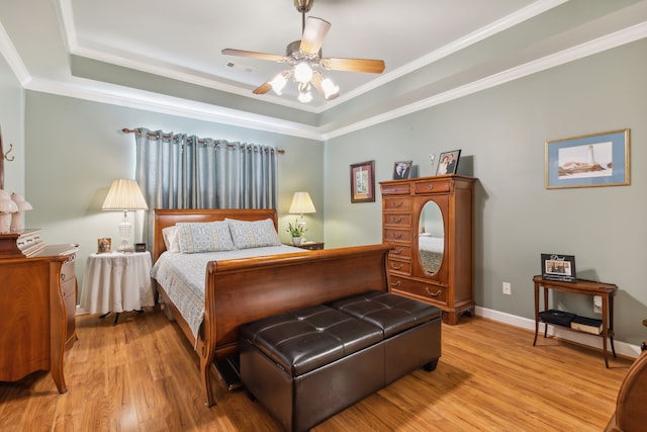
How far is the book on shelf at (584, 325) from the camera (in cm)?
244.1
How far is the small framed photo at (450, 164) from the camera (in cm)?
350.4
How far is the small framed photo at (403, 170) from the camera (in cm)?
406.6
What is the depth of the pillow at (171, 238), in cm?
367.0
